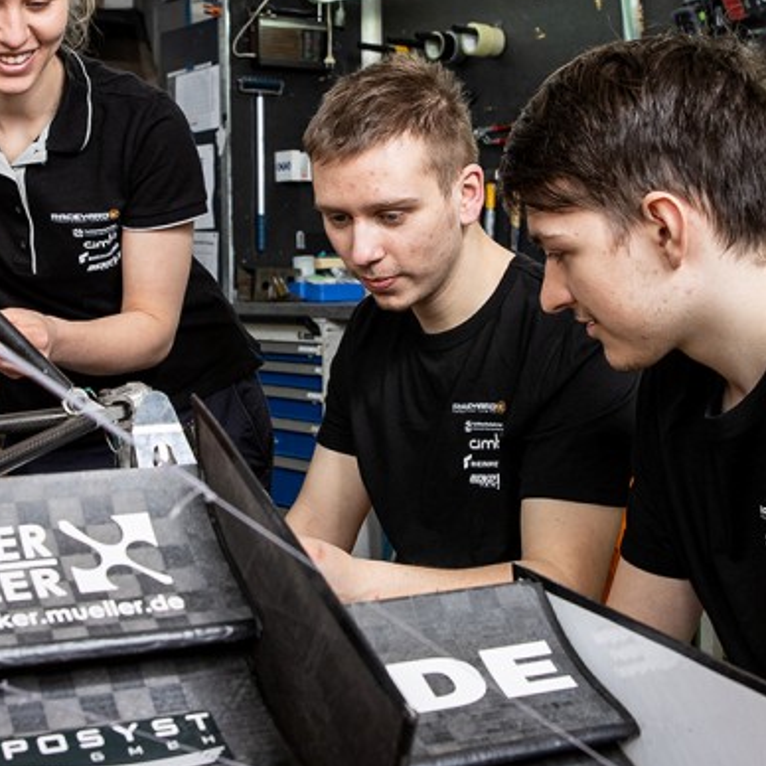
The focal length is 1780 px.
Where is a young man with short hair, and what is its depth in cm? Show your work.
Location: (447, 366)
Edge pixels: (376, 66), (502, 579)
Apparent size = sqrt((502 - 376)^2 + (579 - 66)^2) = 528 px
True size: about 67.9 cm
Depth = focal length * true size / apparent size = 1780 * 67.9 / 528 = 228.9 cm
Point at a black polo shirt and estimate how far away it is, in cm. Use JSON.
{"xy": [54, 206], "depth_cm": 225.0}
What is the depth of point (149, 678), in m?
1.277
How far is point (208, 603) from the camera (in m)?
1.302
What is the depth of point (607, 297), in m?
1.753
